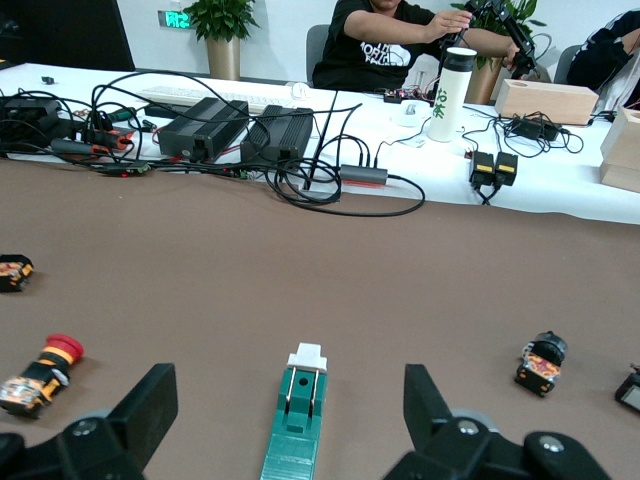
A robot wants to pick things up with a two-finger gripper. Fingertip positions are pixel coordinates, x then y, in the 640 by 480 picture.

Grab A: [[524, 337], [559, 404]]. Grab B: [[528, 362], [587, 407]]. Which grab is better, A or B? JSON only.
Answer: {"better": "A", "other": "finger_hits_object"}

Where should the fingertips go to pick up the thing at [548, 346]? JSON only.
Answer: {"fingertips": [[510, 350], [564, 380]]}

